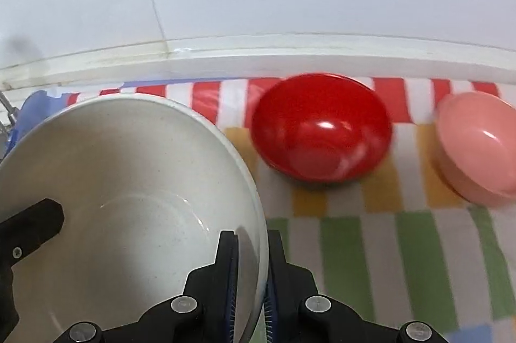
Width of the red bowl seen at <322, 128> please. Use inches.

~4.6 in

The red bowl seen at <322, 128> and the white bowl seen at <145, 179>: which one is nearer to the camera?

the white bowl

How far is the pink bowl seen at <492, 157> from me, looking through this camera? Use inches.

~10.8 in

